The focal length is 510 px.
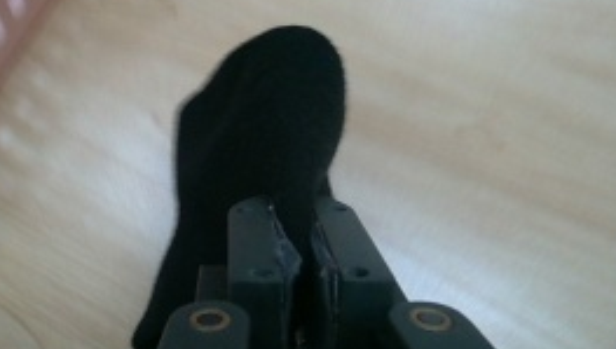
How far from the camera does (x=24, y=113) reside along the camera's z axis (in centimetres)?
20.7

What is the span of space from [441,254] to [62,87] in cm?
17.5

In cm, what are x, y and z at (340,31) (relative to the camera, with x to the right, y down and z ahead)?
(1.4, -6.4, 23.8)

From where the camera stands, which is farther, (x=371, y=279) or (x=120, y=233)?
(x=120, y=233)

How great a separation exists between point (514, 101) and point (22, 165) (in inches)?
8.39

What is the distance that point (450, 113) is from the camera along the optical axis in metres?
0.232

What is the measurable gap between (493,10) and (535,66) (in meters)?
0.033

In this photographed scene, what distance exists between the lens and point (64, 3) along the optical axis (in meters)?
0.225

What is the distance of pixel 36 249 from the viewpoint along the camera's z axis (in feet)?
0.625

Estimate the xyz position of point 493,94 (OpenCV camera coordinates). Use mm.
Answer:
(80, -34, 237)

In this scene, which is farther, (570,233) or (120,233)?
(570,233)

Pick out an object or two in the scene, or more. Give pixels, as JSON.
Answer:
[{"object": "black sock", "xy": [251, 162]}]

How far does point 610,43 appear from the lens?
253 mm

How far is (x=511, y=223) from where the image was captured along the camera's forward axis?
0.721ft

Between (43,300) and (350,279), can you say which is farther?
(43,300)

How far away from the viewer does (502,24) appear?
249 mm

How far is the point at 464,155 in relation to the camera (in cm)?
22.7

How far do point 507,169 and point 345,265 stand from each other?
0.166 meters
